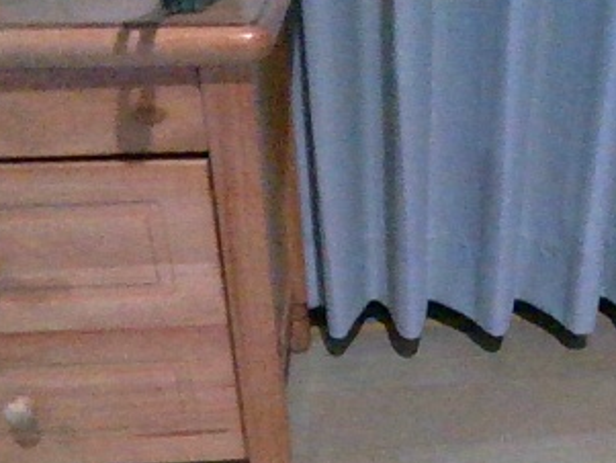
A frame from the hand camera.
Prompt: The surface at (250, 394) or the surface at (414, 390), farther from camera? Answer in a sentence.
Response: Of the surface at (250, 394) and the surface at (414, 390), the one with the larger depth is the surface at (414, 390).

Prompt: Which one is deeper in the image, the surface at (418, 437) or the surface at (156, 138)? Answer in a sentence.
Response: Comparing the surface at (418, 437) and the surface at (156, 138), the more distant object is the surface at (418, 437).

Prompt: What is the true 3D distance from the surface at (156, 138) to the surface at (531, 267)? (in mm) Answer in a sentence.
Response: Measured in 3D, the distance from the surface at (156, 138) to the surface at (531, 267) is 595 mm.

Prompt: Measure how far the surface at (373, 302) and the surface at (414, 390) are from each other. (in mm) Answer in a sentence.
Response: Taking depth into account, the surface at (373, 302) and the surface at (414, 390) are 133 mm apart.

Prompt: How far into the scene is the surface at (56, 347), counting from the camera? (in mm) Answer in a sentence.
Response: Seen from the camera, the surface at (56, 347) lies at a depth of 737 mm.

